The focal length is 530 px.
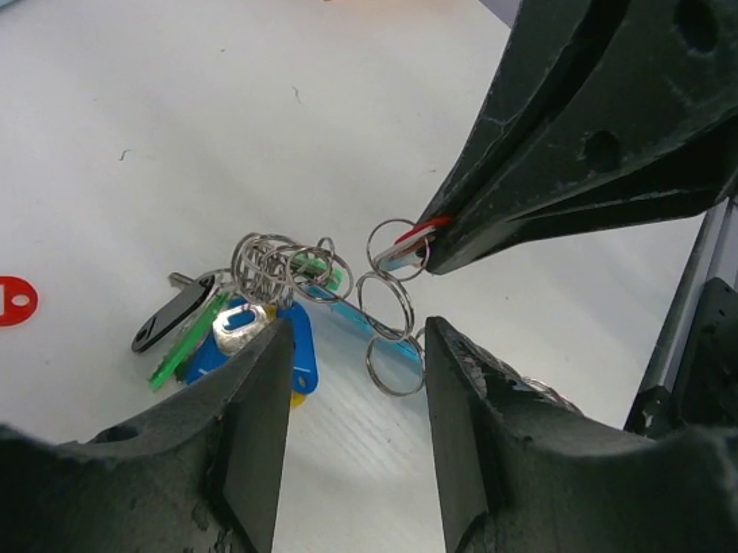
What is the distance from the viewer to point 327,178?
0.331 meters

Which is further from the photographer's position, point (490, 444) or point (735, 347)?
point (735, 347)

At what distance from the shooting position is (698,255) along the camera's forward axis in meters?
0.504

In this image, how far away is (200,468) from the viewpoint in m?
0.063

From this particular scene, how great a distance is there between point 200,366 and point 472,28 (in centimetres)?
49.2

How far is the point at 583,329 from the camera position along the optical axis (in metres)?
0.364

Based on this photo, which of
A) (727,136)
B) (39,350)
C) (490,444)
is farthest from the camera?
(39,350)

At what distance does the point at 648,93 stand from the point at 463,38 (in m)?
0.514

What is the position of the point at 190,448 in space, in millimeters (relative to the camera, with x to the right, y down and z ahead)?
(-22, 21, 66)

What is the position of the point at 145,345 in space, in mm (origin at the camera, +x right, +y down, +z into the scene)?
(-92, 29, 216)

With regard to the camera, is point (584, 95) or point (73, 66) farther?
point (73, 66)

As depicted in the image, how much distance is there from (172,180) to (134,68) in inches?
3.48

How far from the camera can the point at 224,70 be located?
1.126 ft

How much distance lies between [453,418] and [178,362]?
0.152 m

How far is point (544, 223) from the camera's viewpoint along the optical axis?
0.147 metres

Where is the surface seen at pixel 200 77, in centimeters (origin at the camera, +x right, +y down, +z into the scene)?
(-10.8, -12.7, 33.0)

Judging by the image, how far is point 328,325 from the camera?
272 mm

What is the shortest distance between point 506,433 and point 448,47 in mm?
506

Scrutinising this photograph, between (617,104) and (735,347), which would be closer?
(617,104)

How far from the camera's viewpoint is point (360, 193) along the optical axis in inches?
13.29

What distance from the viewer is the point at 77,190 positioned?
9.82 inches

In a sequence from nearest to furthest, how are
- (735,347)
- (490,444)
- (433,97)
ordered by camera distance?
1. (490,444)
2. (735,347)
3. (433,97)

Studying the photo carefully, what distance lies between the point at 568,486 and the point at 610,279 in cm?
40.4
